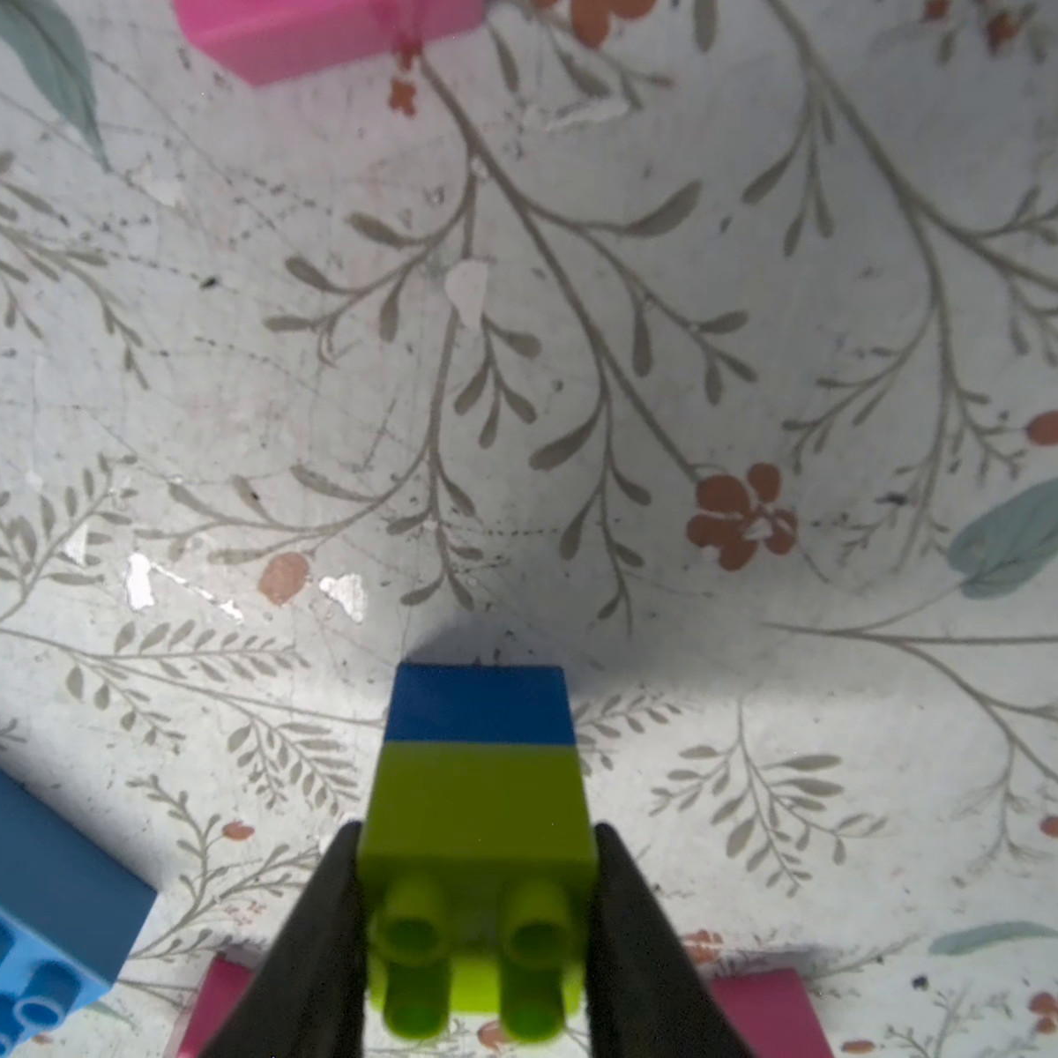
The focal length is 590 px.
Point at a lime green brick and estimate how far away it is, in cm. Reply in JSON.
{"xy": [477, 853], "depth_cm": 7.7}
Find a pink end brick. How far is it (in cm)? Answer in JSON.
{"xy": [265, 38], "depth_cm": 6.4}
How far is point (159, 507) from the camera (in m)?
0.10
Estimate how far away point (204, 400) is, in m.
0.09
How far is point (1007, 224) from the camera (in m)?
0.08
